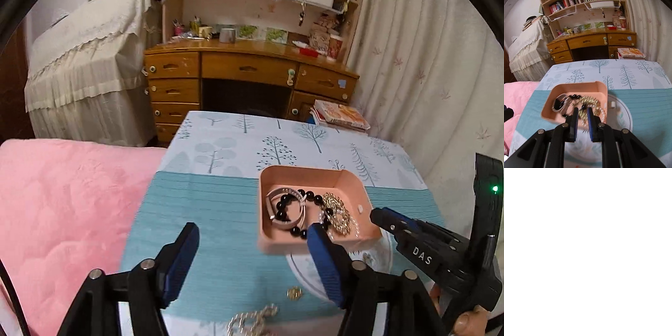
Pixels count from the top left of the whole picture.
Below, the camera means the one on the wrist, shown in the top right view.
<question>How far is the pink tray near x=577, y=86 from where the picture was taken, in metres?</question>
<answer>Depth: 0.249 metres.</answer>
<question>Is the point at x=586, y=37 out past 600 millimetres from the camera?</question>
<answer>Yes</answer>
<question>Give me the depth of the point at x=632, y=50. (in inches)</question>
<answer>Maybe 25.0 inches.</answer>
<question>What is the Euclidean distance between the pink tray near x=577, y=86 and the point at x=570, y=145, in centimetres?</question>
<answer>I get 17.6 centimetres.</answer>
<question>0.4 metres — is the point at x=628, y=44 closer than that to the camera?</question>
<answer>No</answer>
